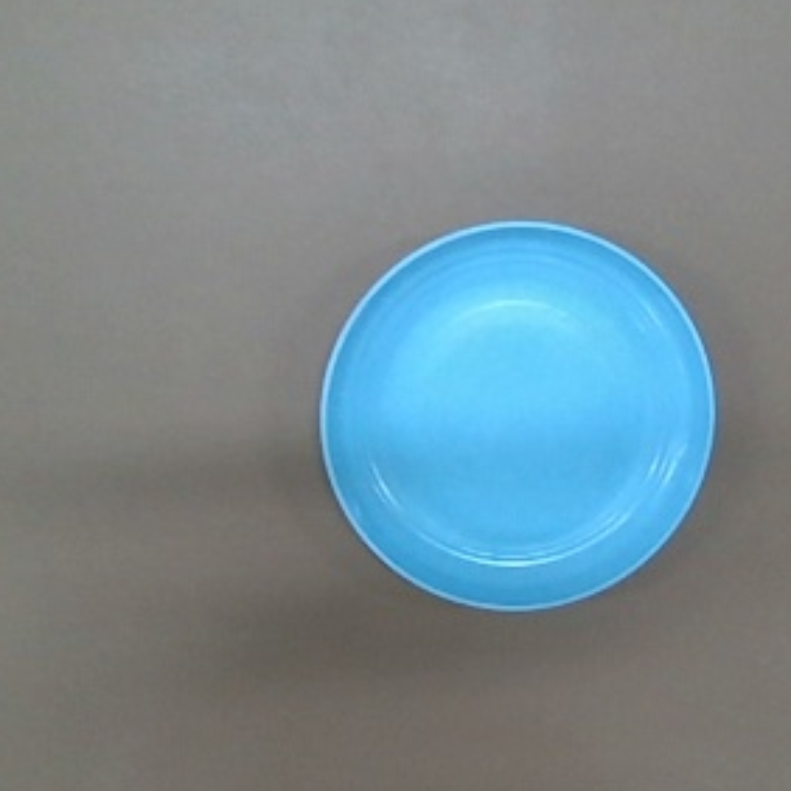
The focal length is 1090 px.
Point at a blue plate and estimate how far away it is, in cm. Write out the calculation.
Pixel: (517, 416)
Edges: (321, 416), (716, 416)
Apparent size = 716 − 321 = 395 px
Physical size ≈ 19.8 cm
Depth = focal length × physical size / apparent size = 1090 × 19.8 / 395 = 54.6 cm
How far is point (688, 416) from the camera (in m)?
0.554
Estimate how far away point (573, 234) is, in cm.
52.3
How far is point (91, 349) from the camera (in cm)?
54.6
